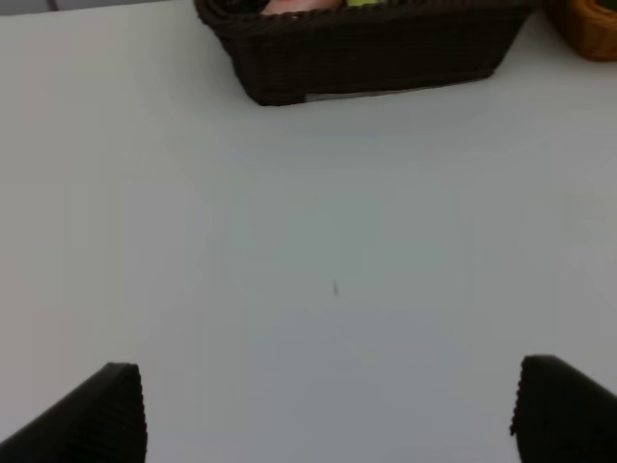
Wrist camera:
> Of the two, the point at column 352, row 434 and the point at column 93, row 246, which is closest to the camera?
The point at column 352, row 434
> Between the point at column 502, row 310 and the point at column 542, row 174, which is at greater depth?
The point at column 542, row 174
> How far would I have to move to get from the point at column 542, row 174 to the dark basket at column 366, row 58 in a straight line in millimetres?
174 millimetres
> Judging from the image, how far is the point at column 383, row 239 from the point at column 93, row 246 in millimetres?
217 millimetres
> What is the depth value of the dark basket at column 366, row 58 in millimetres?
495 millimetres
